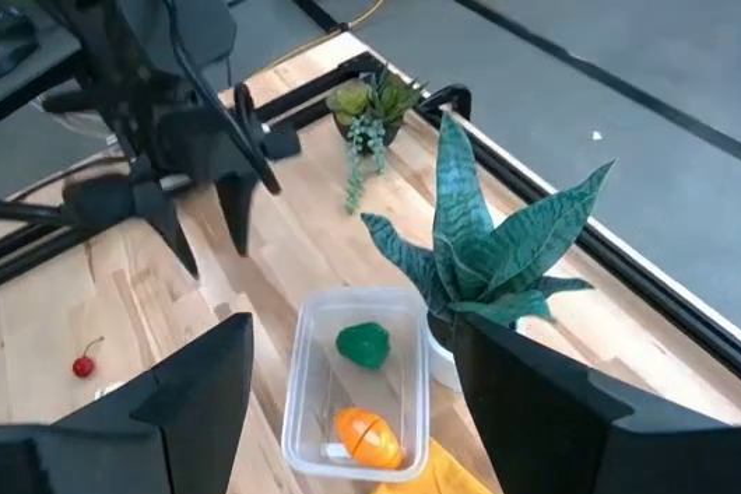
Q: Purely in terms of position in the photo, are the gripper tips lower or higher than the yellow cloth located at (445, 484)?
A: higher
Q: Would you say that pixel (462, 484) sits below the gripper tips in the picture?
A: yes
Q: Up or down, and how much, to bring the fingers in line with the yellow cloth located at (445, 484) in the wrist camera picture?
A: down: 28.2 cm
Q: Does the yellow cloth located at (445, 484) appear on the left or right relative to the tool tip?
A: right
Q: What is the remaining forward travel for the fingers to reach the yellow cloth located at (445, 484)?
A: about 21.1 cm
